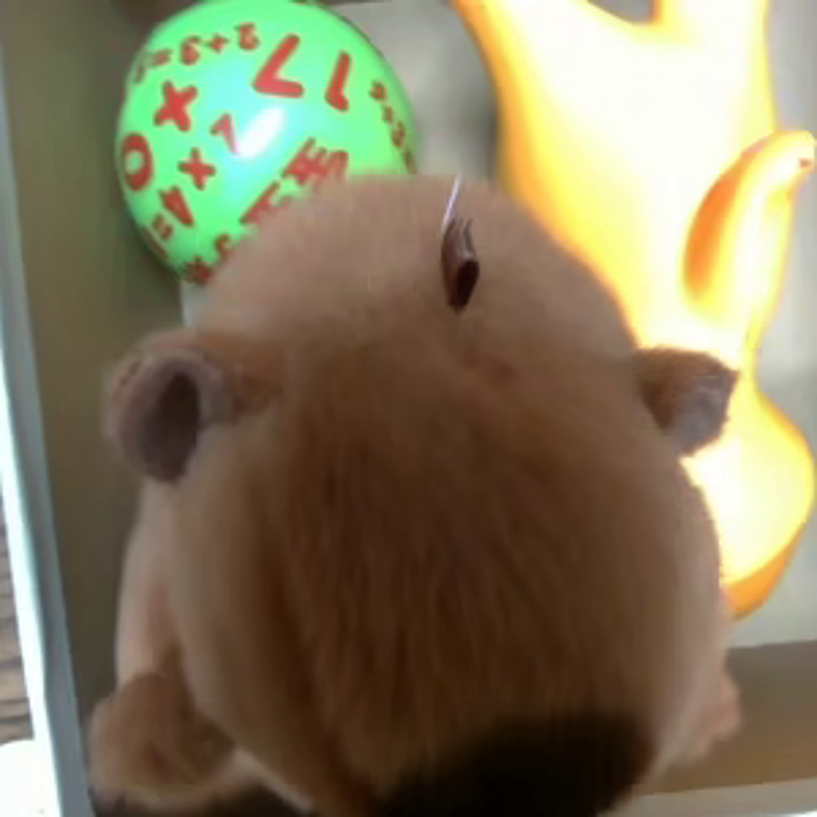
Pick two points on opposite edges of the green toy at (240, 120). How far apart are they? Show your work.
Real size ≈ 5.9 cm
Edge pixels: (119, 185), (374, 50)
Size in pixels = √((374 - 119)² + (185 - 50)²) = 289 px
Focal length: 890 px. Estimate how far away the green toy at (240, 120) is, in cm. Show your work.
Distance = focal length × real size / size in pixels = 890 × 5.9 / 289 = 18.2 cm
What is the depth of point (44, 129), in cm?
15.7
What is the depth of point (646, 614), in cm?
8.1
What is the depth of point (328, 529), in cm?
8.0
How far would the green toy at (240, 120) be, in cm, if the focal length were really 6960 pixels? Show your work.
Distance = focal length × real size / size in pixels = 6960 × 5.9 / 289 = 142.1 cm
